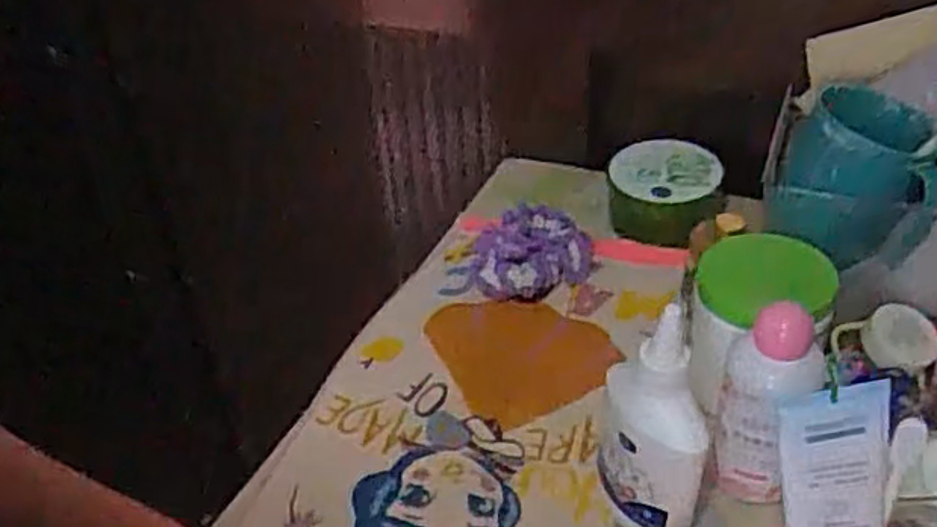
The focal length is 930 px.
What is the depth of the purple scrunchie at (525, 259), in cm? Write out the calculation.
Opposite edges: (470, 254), (594, 254)
True size ~ 10.7 cm
Size in the image = 594 - 470 = 124 px
Distance = focal length * true size / size in the image = 930 * 10.7 / 124 = 80.2 cm
